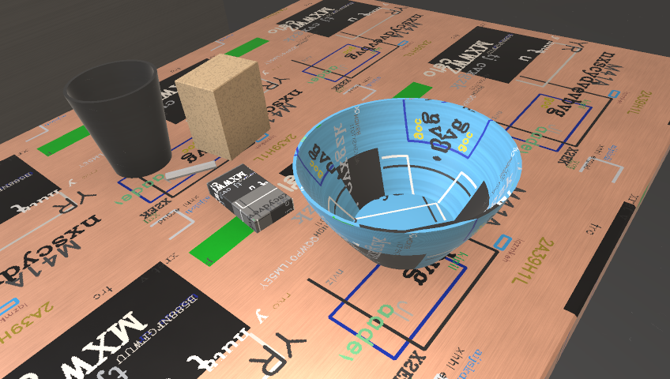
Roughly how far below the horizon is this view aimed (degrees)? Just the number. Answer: 40
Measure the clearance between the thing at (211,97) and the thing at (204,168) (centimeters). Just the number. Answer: 1.1
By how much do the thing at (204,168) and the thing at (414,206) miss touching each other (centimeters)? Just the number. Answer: 13.3
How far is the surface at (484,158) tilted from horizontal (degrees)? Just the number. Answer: 64
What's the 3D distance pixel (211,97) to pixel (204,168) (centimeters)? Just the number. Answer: 6.9
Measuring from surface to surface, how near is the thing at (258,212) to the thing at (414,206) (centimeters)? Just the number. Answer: 4.1
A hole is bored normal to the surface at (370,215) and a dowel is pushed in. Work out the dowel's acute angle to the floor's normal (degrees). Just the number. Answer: 0
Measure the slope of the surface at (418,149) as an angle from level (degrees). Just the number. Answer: 62
